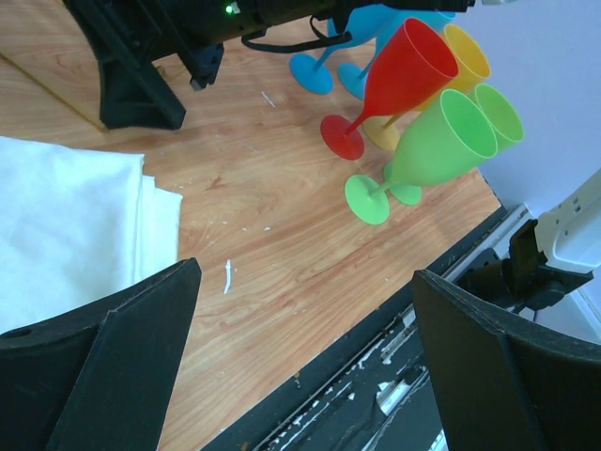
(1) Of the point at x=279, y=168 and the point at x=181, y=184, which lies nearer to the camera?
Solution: The point at x=181, y=184.
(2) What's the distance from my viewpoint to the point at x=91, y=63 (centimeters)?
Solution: 36.5 centimeters.
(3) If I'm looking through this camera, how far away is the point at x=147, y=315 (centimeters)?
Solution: 10.4 centimeters.
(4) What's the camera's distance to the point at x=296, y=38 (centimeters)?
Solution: 56.2 centimeters.
